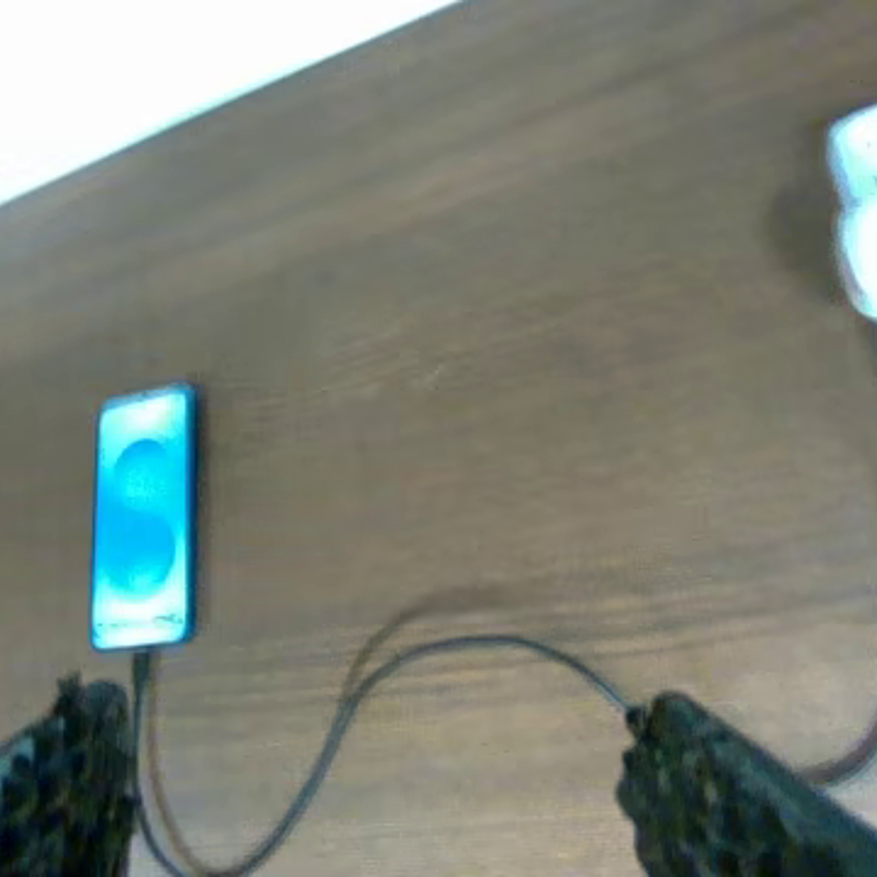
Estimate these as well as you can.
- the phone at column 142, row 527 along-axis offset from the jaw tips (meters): 0.35
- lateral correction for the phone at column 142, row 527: left
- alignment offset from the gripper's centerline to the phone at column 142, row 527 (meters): 0.16 left, then 0.18 down
